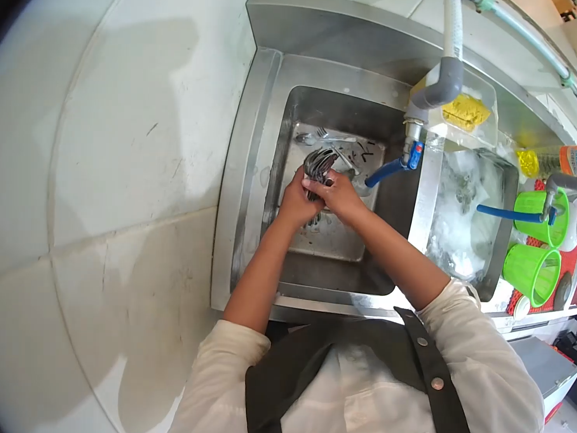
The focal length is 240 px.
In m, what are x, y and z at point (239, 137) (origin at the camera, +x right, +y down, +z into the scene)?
(-0.096, -0.150, 0.433)

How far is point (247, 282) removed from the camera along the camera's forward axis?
1.160ft

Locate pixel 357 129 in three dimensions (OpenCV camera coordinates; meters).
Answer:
(0.212, -0.278, 0.695)

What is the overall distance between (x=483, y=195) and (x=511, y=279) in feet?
0.860

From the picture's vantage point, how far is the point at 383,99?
42.6 centimetres

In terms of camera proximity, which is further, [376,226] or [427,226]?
[427,226]

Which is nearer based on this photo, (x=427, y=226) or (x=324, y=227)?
(x=427, y=226)

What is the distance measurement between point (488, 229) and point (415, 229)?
1.032 ft

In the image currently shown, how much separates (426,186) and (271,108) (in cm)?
35.9

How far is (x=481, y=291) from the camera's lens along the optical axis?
51.3 centimetres

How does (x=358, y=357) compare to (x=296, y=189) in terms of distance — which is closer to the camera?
(x=358, y=357)

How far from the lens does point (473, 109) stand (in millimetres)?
295

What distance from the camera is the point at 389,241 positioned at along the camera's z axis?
12.95 inches

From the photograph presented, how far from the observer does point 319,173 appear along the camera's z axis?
0.405 metres

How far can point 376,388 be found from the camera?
15.6 cm

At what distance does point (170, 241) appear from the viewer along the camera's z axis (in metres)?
0.269

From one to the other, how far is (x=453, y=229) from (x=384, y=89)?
15.50 inches

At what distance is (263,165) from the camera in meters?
0.449

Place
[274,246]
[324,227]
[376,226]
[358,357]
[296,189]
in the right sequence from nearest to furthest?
[358,357] → [376,226] → [274,246] → [296,189] → [324,227]

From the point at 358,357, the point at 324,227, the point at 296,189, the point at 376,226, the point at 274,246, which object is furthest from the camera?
the point at 324,227

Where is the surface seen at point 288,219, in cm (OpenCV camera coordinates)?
(0.0, 0.6, 39.6)

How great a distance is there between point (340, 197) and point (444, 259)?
0.406 metres

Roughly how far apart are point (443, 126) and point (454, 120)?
0.096 meters
